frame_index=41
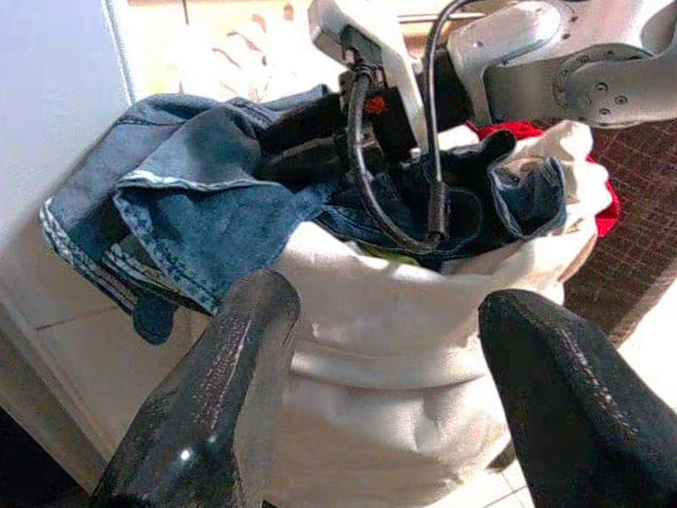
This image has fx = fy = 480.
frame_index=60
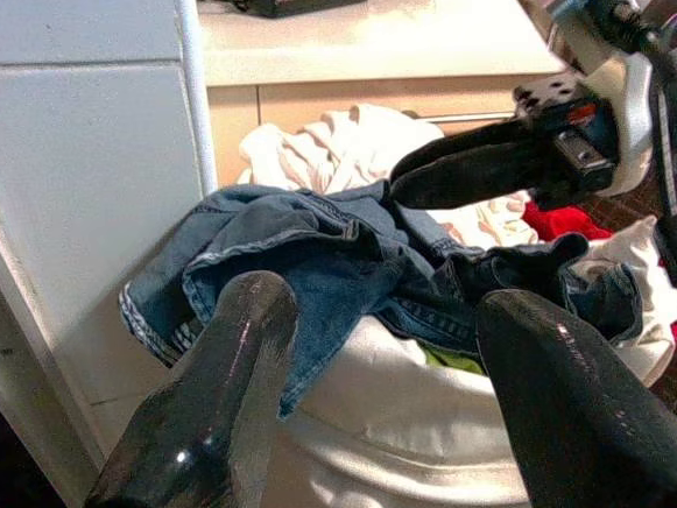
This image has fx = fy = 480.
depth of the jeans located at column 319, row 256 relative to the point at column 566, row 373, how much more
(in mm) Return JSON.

{"estimate_mm": 224}

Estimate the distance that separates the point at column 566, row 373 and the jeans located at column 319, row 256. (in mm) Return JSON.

{"estimate_mm": 229}

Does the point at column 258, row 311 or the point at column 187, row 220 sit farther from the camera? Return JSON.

{"estimate": "point at column 187, row 220"}

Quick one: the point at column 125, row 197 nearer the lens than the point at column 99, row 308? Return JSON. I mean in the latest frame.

{"estimate": true}

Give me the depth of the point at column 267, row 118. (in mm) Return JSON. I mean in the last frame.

{"estimate_mm": 559}

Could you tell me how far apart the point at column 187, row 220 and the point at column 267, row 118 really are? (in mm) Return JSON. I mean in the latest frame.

{"estimate_mm": 288}

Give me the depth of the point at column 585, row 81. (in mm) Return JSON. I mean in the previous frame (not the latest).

{"estimate_mm": 231}

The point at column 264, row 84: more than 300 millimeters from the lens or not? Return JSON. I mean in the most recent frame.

{"estimate": true}

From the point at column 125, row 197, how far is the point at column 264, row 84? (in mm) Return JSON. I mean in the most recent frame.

{"estimate_mm": 279}

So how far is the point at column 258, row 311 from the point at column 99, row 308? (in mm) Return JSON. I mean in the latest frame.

{"estimate_mm": 311}

